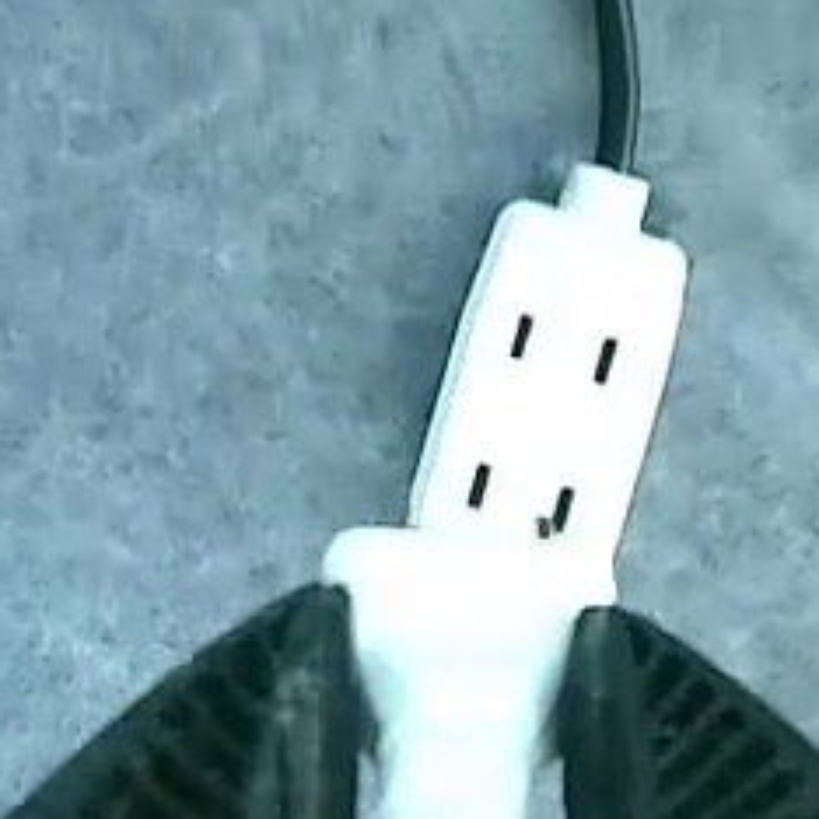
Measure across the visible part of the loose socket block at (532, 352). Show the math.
Real size: about 2.9 cm
Endpoints: (457, 332), (663, 389)
Size in the image = sqrt((663 - 457)^2 + (389 - 332)^2) = 214 px
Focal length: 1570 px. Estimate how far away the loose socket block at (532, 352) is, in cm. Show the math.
Distance from the camera = focal length * real size / size in the image = 1570 * 2.9 / 214 = 21.3 cm
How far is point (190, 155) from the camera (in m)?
0.225
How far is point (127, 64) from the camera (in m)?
0.223
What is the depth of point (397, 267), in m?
0.229
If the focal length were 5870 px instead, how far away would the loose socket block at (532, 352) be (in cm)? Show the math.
Distance from the camera = focal length * real size / size in the image = 5870 * 2.9 / 214 = 79.5 cm
